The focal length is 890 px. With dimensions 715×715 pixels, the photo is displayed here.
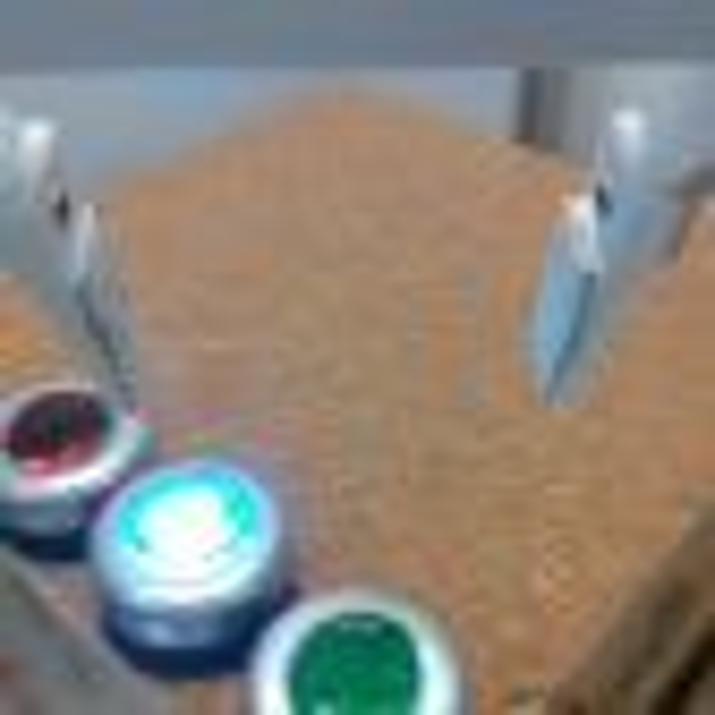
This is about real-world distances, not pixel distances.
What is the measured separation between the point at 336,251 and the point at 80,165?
0.327 metres

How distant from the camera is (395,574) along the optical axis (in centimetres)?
34.0

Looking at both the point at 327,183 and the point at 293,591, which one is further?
the point at 327,183

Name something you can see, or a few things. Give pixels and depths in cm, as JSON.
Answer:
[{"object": "red button", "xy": [55, 438], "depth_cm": 34.5}, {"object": "green button", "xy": [353, 659], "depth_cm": 27.3}]

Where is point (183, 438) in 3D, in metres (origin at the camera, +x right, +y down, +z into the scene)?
(-0.082, 0.036, 0.399)

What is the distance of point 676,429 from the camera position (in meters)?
0.397

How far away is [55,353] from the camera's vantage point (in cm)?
45.0

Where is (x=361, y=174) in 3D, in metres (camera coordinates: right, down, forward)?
(-0.003, -0.120, 0.584)

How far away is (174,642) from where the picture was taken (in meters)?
0.295

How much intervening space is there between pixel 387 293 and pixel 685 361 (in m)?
0.154

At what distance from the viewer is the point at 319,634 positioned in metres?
0.280

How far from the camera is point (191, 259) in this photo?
512 millimetres

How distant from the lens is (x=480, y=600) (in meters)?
0.331

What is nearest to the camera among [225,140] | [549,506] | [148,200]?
[549,506]

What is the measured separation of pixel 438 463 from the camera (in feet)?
1.258

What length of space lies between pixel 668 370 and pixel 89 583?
0.899 ft

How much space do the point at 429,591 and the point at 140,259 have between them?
276 millimetres
